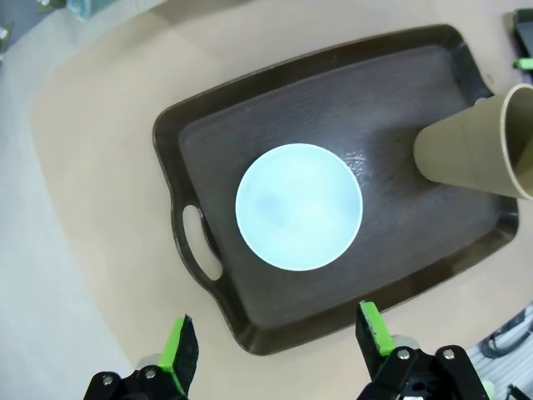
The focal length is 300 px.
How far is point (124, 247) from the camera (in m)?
0.319
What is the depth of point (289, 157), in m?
0.309
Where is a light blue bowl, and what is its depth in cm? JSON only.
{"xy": [298, 207], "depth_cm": 31.0}
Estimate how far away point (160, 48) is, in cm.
29.5
